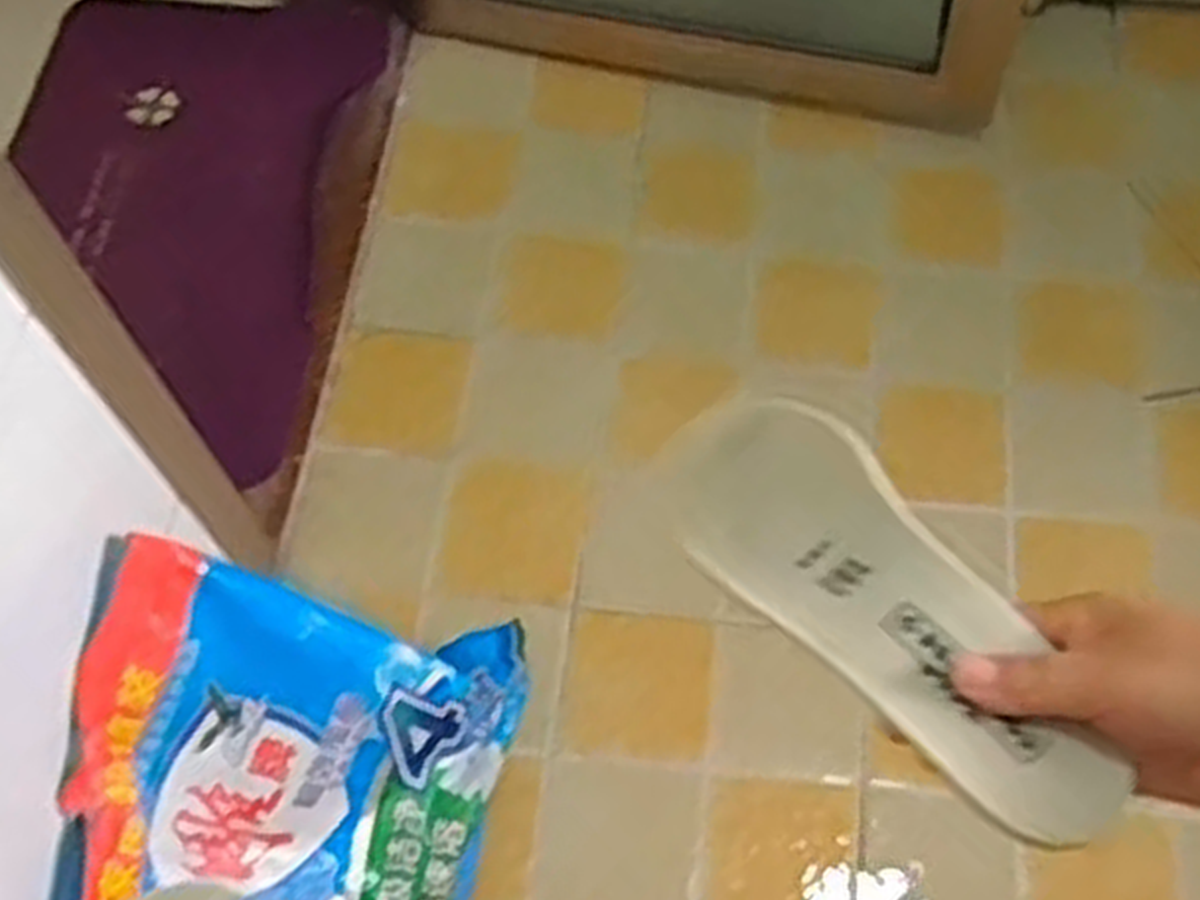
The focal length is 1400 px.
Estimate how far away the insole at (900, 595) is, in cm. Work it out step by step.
Opposite edges: (693, 425), (1130, 801)
True span ≈ 22.8 cm
Apparent span = √((1130 - 693)² + (801 - 425)²) = 576 px
Depth = focal length × true span / apparent span = 1400 × 22.8 / 576 = 55.4 cm
